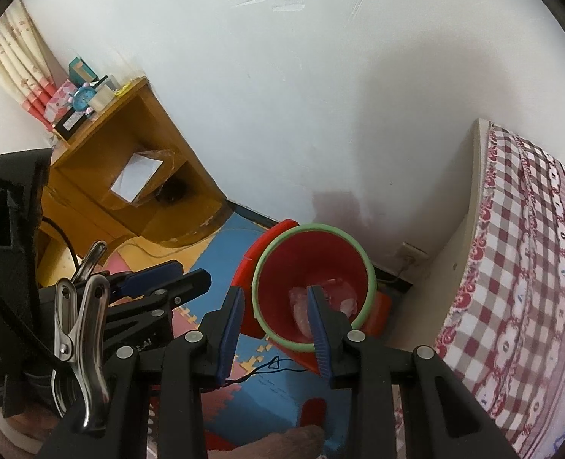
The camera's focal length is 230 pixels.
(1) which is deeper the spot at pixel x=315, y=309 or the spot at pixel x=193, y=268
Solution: The spot at pixel x=193, y=268.
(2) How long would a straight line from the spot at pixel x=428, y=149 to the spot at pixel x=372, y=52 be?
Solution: 16.8 cm.
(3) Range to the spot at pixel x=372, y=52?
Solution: 21.7 cm.
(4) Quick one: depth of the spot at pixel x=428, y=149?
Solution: 29.5 cm.
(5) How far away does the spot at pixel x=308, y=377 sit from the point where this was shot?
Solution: 73.8 cm.
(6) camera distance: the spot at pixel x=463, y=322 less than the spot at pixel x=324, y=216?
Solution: Yes.
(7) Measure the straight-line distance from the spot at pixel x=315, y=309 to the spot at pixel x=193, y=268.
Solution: 111.0 cm.
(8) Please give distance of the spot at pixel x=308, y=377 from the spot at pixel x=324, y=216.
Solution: 58.2 cm.
